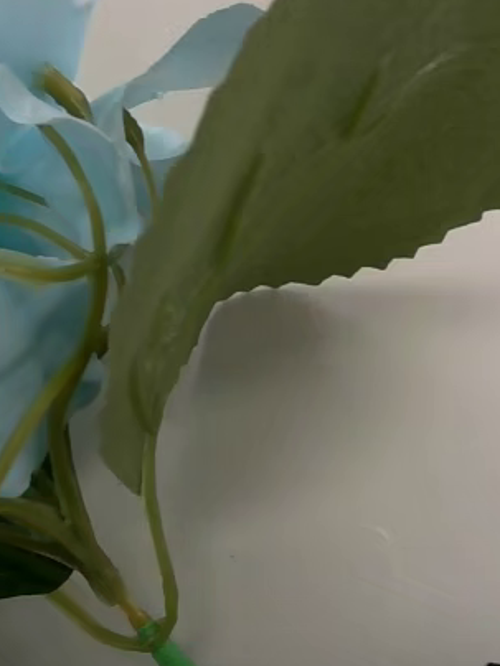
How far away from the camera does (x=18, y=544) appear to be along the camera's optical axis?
0.11m

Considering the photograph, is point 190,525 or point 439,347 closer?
point 190,525

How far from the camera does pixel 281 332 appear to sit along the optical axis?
14.2cm

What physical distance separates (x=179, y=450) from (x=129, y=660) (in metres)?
0.04

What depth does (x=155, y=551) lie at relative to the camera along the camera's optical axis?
0.12 m

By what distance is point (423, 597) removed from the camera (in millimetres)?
132

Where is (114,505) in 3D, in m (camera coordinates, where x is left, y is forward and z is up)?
(0.027, 0.126, -0.034)

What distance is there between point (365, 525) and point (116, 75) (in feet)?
0.38

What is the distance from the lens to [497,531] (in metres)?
0.14

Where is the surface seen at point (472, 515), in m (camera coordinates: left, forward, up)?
(-0.047, 0.139, -0.039)

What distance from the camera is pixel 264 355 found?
140 millimetres

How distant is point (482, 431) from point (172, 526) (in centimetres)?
7.1

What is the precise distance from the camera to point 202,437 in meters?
0.13

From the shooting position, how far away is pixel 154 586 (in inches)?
4.85

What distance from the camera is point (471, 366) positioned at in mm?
148

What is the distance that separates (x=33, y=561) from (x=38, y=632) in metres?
0.02

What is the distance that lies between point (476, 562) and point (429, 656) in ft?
0.07

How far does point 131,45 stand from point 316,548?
0.12 m

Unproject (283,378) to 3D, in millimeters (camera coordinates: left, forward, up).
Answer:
(-7, 139, -10)
